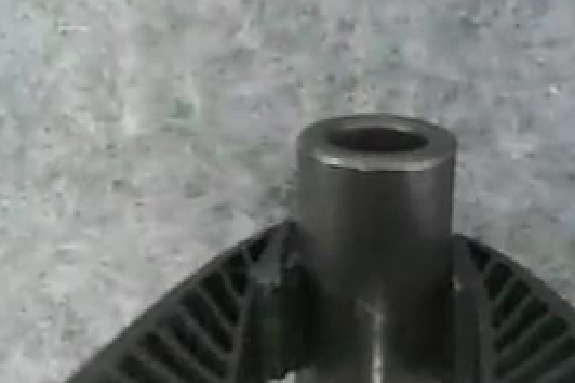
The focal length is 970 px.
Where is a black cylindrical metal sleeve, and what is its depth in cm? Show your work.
Pixel: (375, 176)
Edge pixels: (309, 274), (449, 279)
Size in the image = sqrt((449 - 309)**2 + (279 - 274)**2) = 140 px
Real size ~ 1.7 cm
Distance from the camera = focal length * real size / size in the image = 970 * 1.7 / 140 = 11.8 cm
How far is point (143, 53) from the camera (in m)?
0.144
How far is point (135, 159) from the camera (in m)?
0.143
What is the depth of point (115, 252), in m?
0.143
